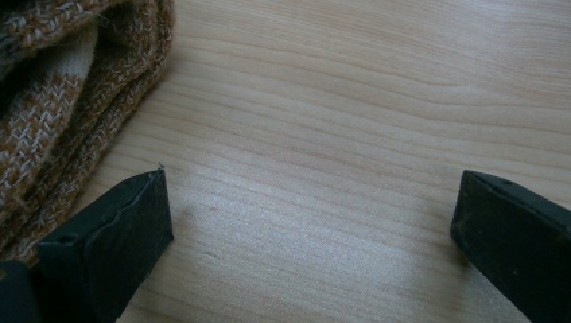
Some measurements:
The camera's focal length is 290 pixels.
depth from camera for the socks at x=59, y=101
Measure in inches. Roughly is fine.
Around 3 inches
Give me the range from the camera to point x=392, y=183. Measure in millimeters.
Around 108 millimeters
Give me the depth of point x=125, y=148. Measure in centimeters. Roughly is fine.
Around 11 centimeters
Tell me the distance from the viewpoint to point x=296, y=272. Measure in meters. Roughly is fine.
Around 0.09 meters
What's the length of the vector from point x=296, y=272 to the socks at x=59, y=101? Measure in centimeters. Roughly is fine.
Around 9 centimeters
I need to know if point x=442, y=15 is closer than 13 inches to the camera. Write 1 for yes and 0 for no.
1
